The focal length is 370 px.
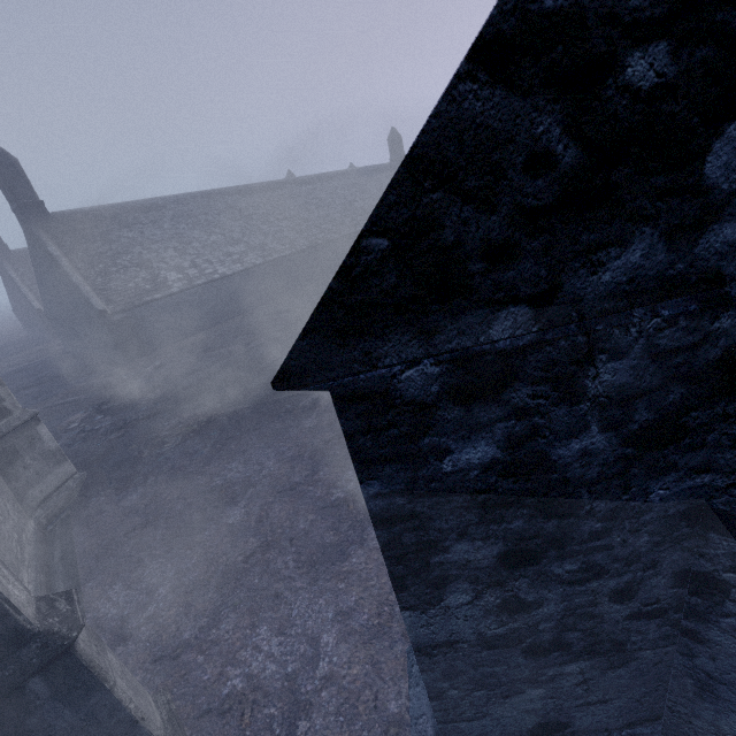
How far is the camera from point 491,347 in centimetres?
109

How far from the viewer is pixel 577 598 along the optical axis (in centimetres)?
153

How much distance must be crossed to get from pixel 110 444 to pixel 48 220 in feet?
63.4

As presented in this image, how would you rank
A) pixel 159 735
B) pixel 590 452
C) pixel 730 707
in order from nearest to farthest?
1. pixel 590 452
2. pixel 730 707
3. pixel 159 735

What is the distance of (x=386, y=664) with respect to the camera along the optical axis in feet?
15.2

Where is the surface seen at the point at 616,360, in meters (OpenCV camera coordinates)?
(0.74, -0.02, 1.10)

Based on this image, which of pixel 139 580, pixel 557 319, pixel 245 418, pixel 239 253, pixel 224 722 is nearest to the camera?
pixel 557 319

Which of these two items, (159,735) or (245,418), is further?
(245,418)

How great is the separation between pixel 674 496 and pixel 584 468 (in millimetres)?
362

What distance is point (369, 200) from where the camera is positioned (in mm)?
40594

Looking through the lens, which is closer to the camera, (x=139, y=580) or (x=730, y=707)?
(x=730, y=707)

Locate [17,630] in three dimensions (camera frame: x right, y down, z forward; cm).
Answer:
(-298, 223, 313)

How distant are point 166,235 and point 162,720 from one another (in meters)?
28.2

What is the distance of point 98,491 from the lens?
9.77 metres

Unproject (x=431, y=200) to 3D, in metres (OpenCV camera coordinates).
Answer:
(0.15, -0.40, 0.89)

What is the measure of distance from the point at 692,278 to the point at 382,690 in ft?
17.5

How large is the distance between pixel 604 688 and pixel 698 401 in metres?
1.66

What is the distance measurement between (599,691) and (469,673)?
0.72 meters

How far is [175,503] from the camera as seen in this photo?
8562 mm

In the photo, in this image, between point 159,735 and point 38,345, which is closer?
point 159,735

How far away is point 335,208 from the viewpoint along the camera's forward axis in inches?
1459

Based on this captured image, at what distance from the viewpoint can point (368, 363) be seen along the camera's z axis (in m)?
1.09

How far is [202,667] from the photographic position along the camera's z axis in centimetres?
510
